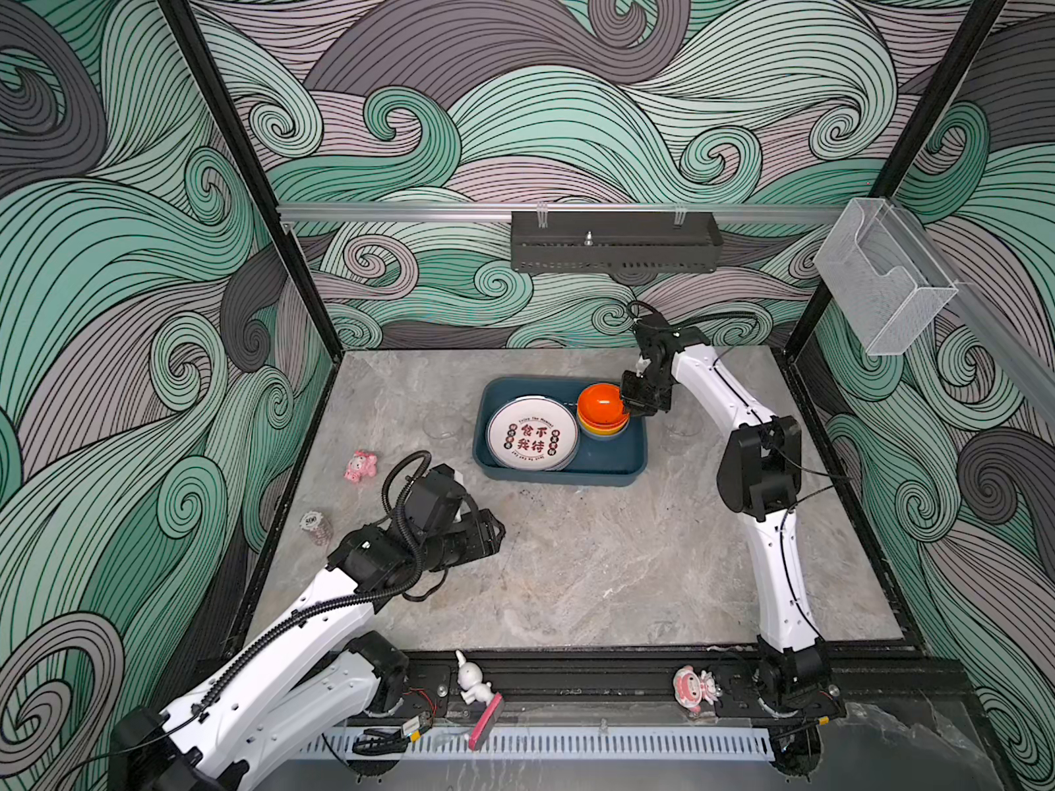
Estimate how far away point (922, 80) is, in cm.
81.8
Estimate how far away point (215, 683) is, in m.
0.426
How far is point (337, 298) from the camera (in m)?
1.173
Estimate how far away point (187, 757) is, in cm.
38.6
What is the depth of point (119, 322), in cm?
63.9
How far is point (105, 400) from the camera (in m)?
0.619
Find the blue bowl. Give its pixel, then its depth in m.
(589, 434), 1.027 m
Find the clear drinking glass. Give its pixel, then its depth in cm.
(444, 430), 104.6 cm
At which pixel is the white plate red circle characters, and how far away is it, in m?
(535, 433), 1.044 m
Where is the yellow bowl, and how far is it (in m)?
(596, 433), 1.024 m
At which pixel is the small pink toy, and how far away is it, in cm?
(362, 463), 98.5 cm
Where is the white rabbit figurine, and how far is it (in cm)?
(473, 688), 72.3 cm
